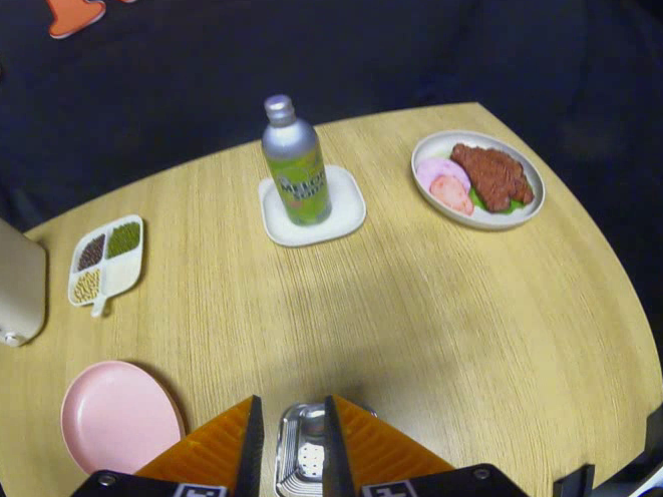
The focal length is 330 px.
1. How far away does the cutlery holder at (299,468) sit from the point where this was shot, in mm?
Approximately 243 mm.
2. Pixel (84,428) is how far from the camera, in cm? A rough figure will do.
Approximately 28 cm.
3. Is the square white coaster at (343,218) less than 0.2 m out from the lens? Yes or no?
No.
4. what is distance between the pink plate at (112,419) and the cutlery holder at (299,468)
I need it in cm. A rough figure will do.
Approximately 25 cm.
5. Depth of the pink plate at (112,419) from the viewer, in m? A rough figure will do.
Approximately 0.29 m.
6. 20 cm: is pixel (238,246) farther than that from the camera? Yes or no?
Yes.
